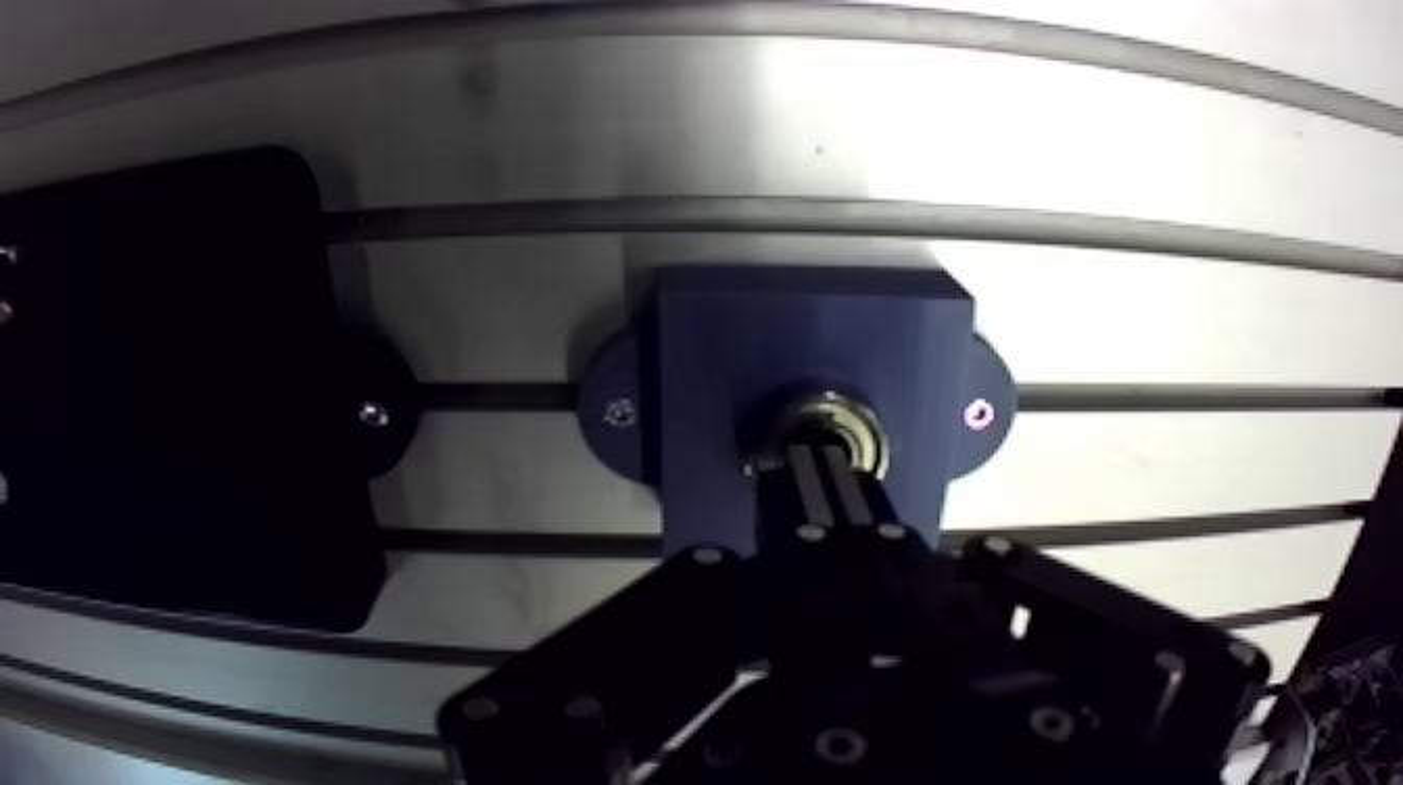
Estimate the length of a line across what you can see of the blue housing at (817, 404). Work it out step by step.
True size ≈ 11.9 cm
Endpoints: (575, 411), (1016, 399)
Size in the image = √((1016 − 575)² + (411 − 399)²) = 441 px
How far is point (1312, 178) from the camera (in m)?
0.180
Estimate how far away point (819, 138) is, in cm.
18.5
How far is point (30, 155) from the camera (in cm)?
18.5
